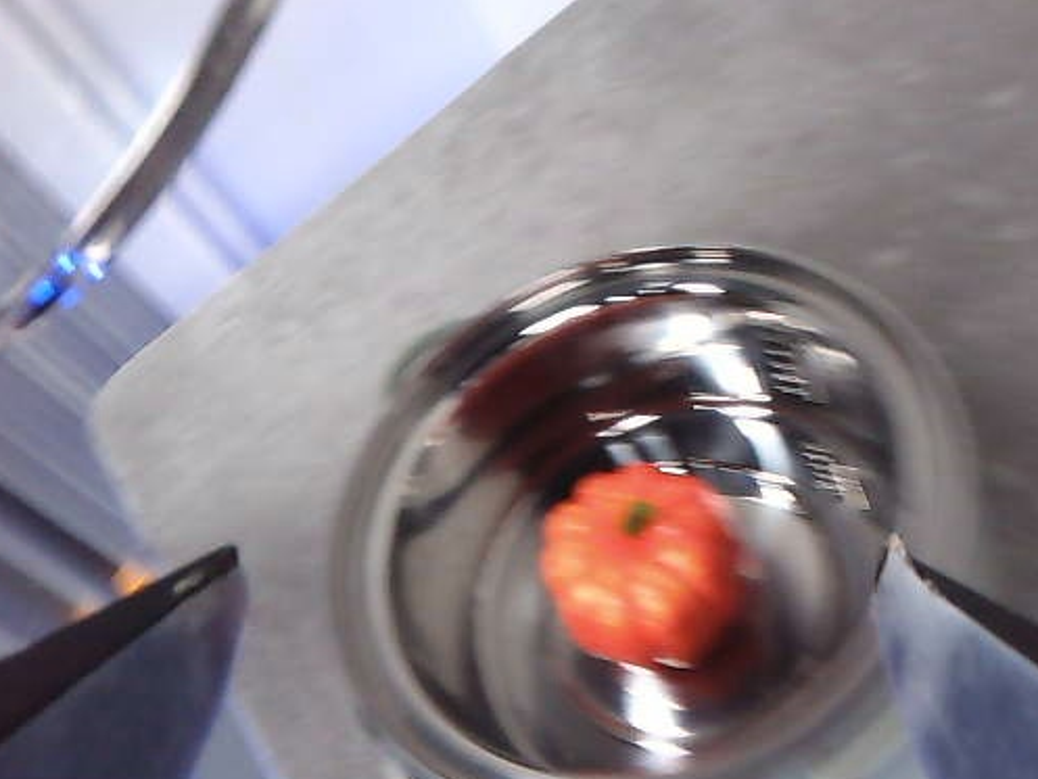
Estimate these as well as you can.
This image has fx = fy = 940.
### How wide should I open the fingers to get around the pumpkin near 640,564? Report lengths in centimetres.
7.4 centimetres

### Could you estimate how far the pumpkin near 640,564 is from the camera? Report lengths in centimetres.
35.0 centimetres

